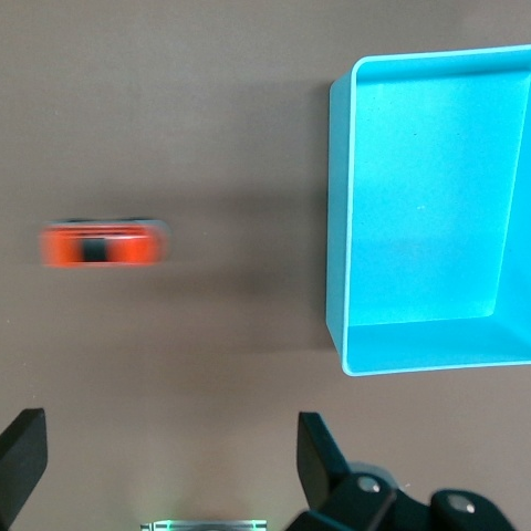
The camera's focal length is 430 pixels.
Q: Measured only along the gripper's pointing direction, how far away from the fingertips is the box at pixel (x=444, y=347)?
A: About 12.5 inches.
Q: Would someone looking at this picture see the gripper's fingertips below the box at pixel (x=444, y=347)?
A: Yes.
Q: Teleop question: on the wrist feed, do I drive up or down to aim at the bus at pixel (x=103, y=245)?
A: Up.
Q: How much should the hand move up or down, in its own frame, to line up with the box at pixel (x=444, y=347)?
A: Down: 2.8 inches.
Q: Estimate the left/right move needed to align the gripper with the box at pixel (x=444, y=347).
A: Right: 11.4 inches.
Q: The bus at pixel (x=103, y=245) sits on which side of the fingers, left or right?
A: Left.
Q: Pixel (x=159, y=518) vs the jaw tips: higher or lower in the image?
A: Lower.
